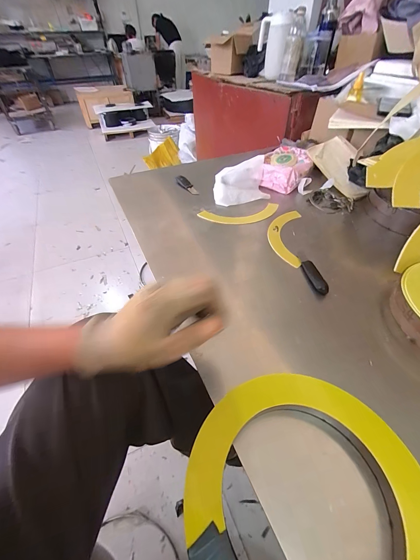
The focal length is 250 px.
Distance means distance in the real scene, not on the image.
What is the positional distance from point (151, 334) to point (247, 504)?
88.0 centimetres

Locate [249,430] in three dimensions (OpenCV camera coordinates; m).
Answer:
(0.044, 0.170, 0.279)

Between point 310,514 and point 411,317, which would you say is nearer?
point 310,514

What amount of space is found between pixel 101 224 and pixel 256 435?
74.83 inches

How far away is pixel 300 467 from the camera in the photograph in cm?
25.2

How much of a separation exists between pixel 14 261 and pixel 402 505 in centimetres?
206.2

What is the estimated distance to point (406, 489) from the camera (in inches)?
8.46

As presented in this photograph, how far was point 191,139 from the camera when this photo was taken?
7.434ft

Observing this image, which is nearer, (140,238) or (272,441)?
(272,441)

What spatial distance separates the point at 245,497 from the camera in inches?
31.43

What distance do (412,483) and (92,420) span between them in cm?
38.4

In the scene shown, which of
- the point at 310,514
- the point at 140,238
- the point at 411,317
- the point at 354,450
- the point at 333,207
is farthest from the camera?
the point at 333,207

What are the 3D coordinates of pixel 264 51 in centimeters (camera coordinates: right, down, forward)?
(26.0, -108.8, 117.2)

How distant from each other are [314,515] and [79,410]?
32.0 centimetres

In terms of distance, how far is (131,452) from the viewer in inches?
33.23

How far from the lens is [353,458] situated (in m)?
0.249

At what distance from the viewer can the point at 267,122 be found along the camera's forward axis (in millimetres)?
1304

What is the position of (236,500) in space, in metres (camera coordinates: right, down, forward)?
(0.084, 0.710, 0.792)

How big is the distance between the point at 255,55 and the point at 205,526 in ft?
5.573

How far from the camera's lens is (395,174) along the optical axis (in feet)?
1.597

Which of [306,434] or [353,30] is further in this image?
[353,30]

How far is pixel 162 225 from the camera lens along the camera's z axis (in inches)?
21.78

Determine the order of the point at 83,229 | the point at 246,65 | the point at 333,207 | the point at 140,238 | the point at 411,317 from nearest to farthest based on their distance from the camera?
1. the point at 411,317
2. the point at 140,238
3. the point at 333,207
4. the point at 246,65
5. the point at 83,229
